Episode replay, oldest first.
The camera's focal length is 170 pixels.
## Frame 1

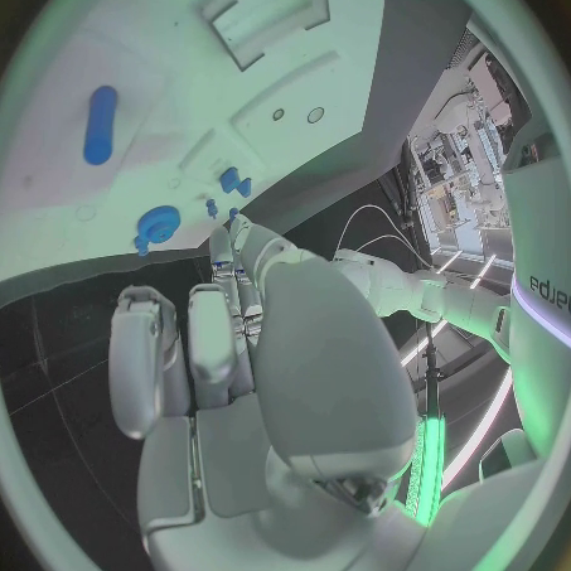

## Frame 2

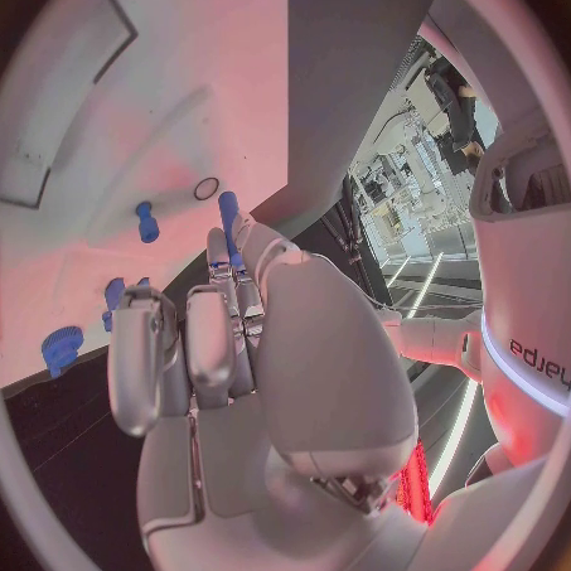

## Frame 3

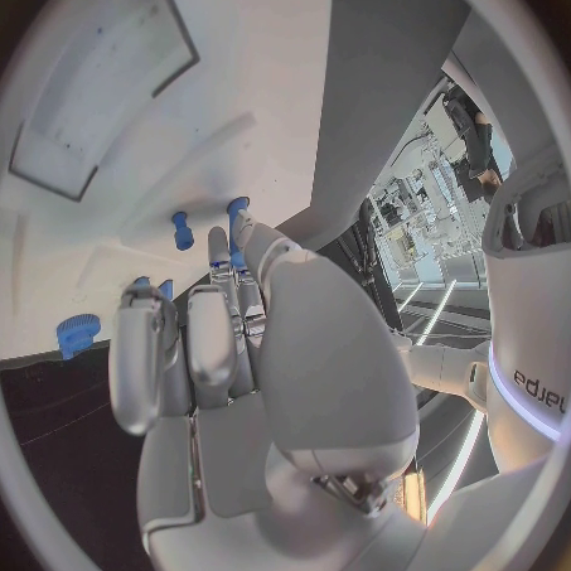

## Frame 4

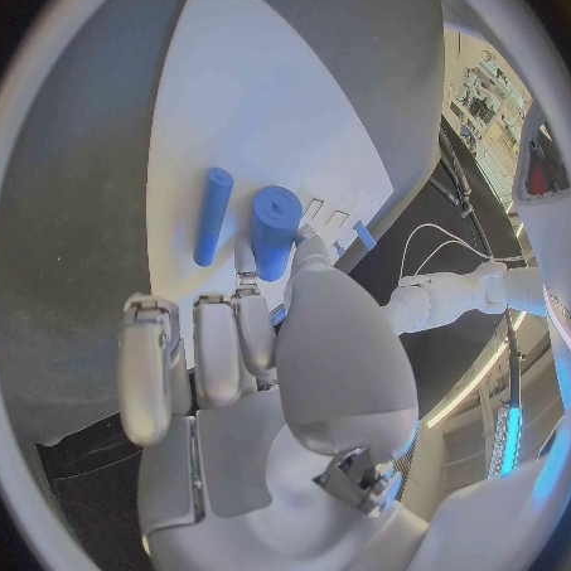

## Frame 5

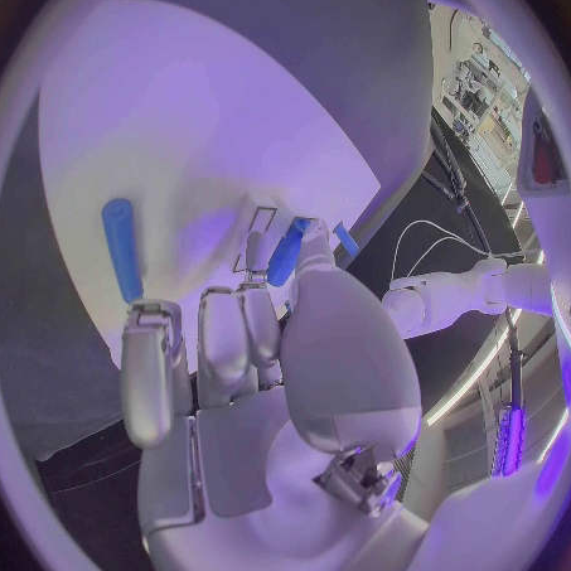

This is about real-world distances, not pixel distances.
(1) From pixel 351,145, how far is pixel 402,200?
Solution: Somewhere around 60.0 cm.
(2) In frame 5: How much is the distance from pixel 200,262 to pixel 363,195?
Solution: About 24.9 cm, straight-line.
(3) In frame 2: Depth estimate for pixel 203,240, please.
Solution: Close to 19.6 cm.
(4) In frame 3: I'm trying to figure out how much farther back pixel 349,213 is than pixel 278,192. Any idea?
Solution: My estimate is 24.8 cm.
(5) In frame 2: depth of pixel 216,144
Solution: Maybe 9.6 cm.
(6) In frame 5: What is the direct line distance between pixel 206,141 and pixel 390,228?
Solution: My estimate is 71.4 cm.
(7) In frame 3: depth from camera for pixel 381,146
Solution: Depth: 17.7 cm.
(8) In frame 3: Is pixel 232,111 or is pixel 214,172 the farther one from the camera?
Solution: Looks like pixel 214,172.
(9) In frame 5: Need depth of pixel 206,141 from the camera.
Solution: Close to 6.3 cm.
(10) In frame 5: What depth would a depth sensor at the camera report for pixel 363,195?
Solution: About 24.3 cm.
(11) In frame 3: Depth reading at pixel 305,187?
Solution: About 18.6 cm.
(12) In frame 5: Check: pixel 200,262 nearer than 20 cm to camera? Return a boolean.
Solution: true
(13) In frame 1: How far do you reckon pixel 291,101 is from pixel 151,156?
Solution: Best guess: 14.0 cm.
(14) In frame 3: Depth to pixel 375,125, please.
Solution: Approximately 13.3 cm.
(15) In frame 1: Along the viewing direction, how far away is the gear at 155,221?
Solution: Roughly 17.5 cm.
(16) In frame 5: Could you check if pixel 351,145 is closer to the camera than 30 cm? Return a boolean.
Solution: true
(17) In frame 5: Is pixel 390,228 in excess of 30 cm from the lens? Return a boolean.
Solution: true
